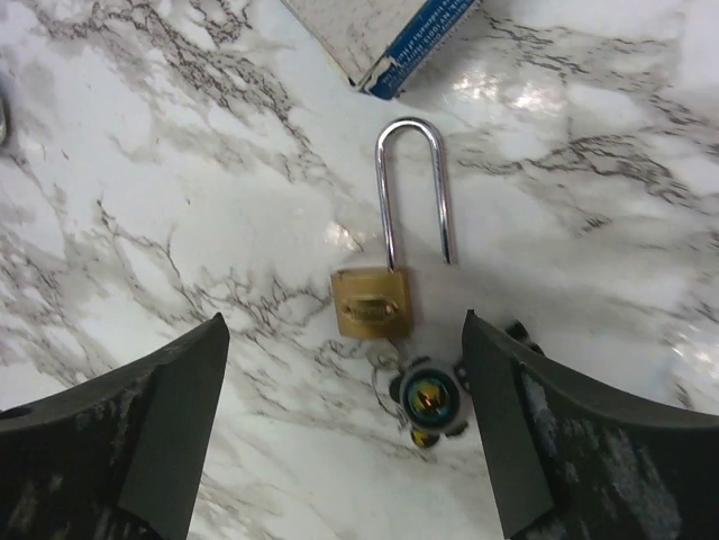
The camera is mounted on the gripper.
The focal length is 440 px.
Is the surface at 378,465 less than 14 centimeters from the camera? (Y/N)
N

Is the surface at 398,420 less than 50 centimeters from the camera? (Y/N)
Y

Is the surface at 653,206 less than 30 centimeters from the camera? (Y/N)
Y

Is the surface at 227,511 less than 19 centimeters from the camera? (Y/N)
N

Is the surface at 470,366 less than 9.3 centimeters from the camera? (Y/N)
N

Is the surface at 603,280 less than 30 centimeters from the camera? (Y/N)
Y

